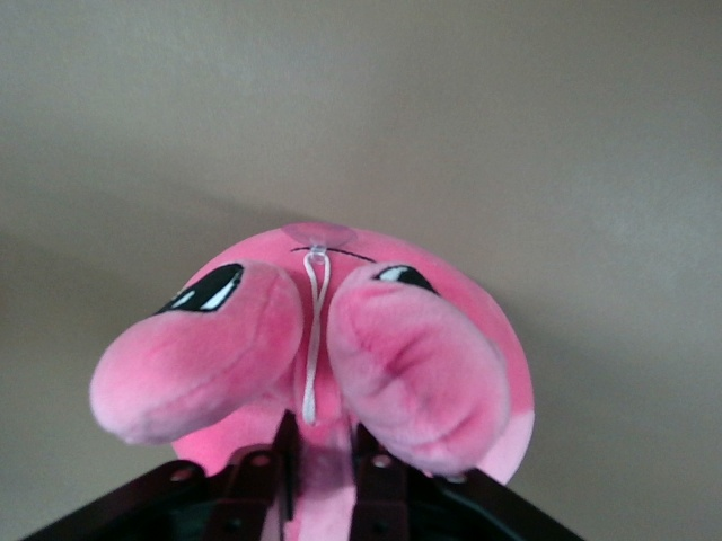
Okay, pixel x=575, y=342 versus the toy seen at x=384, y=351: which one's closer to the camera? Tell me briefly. the toy seen at x=384, y=351
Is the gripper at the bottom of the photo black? Yes, the gripper is black.
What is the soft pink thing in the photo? A plush toy.
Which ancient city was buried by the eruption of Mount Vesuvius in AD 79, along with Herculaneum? Pompeii.
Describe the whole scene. A pink plush toy with black and white eye shapes and a white string loop sits at the tips of a black gripper. The background is a plain greyish-beige surface with soft shadows.
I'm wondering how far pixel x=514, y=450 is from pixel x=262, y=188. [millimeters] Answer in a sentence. That's roughly 207 mm.
